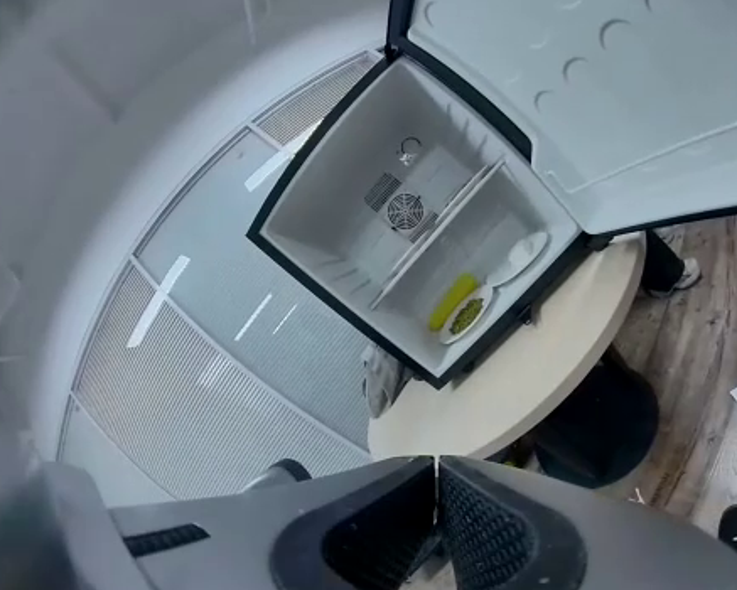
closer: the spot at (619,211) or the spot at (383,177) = spot at (619,211)
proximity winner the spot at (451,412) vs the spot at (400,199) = spot at (451,412)
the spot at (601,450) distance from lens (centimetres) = 55
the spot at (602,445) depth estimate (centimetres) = 56
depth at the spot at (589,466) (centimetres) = 51
